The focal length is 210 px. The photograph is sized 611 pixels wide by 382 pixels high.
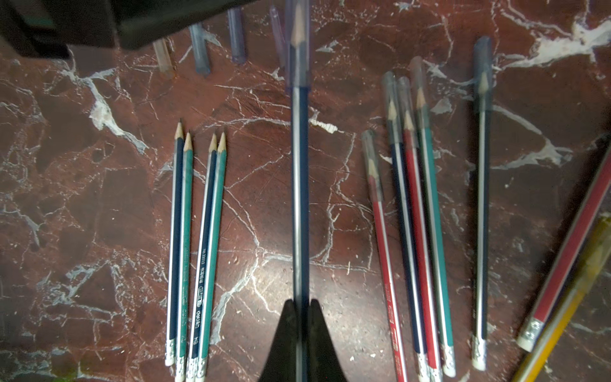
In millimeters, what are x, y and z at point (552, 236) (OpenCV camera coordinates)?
(165, 29, 140)

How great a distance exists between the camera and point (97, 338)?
0.187 m

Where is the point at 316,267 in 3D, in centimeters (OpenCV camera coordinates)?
(1.2, 5.5, 16.1)

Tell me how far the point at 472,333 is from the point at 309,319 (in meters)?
0.138

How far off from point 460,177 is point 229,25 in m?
0.203

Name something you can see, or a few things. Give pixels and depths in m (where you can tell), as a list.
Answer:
- dark blue pencil (300, 198): 0.086 m
- translucent protective cover (299, 42)

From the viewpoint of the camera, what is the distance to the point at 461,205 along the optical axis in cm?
14.8

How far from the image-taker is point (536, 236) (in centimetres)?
14.1

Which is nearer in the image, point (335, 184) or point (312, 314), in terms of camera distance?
point (312, 314)

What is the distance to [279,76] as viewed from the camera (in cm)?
16.9

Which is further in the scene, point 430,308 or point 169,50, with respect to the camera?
point 169,50

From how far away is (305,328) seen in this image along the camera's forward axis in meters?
0.089

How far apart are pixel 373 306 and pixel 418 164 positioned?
0.325 ft

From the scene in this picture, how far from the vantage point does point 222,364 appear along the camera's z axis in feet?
0.558

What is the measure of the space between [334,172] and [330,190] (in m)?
0.013

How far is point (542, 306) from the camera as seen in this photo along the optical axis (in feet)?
0.443

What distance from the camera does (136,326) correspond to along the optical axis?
0.182 m

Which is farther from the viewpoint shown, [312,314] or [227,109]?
[227,109]
